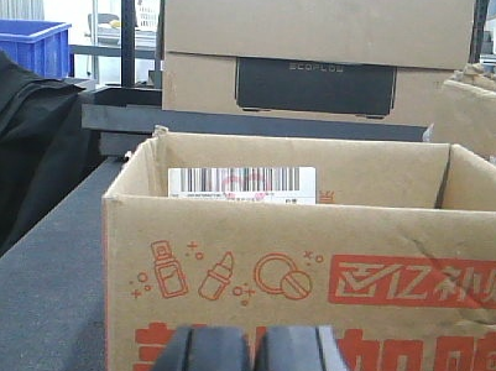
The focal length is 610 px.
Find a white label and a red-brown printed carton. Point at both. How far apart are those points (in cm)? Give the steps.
White label: at (238, 183), depth ~ 37.1 cm
Red-brown printed carton: at (419, 250), depth ~ 24.3 cm
Offset in the image plane ~ 7.8 cm
Depth offset = 37.1 - 24.3 = 12.8 cm
Total distance = sqrt(offset in the image plane**2 + depth offset**2) = sqrt(7.8**2 + 12.8**2) = 15.0 cm
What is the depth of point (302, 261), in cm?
24.4
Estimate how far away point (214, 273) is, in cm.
24.6
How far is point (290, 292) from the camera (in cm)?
24.7
